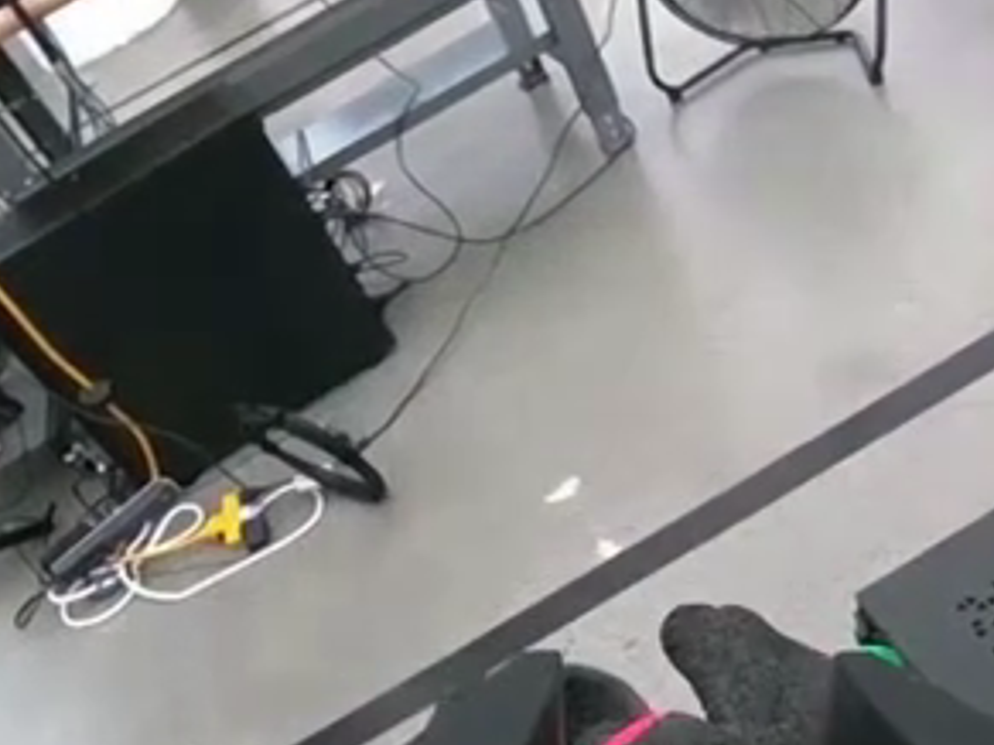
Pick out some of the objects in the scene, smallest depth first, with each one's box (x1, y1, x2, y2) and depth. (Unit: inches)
white cable: [48, 478, 328, 629]; 84.5 in
power strip: [44, 478, 181, 584]; 87.7 in

